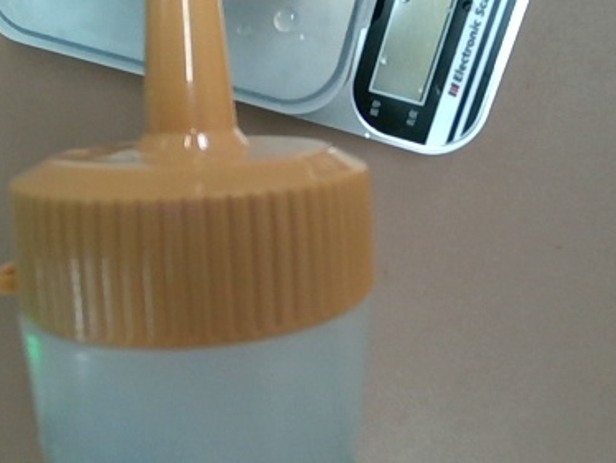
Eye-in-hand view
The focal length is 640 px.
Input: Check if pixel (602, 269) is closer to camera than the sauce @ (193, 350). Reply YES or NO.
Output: NO
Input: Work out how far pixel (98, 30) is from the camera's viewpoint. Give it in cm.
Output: Approx. 23.2 centimeters
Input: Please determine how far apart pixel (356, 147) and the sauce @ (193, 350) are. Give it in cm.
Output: Approx. 20.7 centimeters
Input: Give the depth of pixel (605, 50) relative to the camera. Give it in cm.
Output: Approx. 24.4 centimeters
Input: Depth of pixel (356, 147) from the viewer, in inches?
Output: Approx. 10.6 inches
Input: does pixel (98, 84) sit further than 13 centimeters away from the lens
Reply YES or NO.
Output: YES
